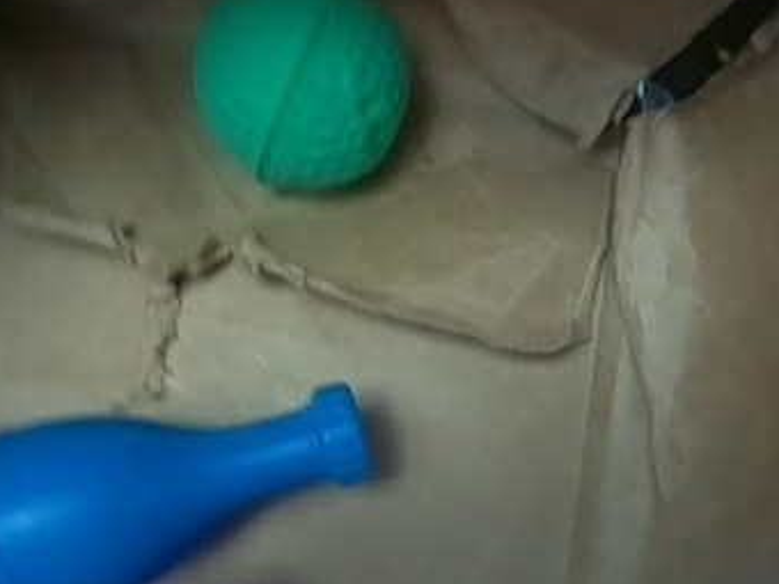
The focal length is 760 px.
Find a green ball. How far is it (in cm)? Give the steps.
Pixel: (301, 53)
Endpoints: (229, 151), (376, 3)
Size in pixels = √((376 − 229)² + (151 − 3)²) = 209 px
Physical size ≈ 3.7 cm
Depth = focal length × physical size ÷ size in pixels = 760 × 3.7 ÷ 209 = 13.5 cm
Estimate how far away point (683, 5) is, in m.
0.121
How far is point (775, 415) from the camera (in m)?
0.128
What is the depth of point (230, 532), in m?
0.139
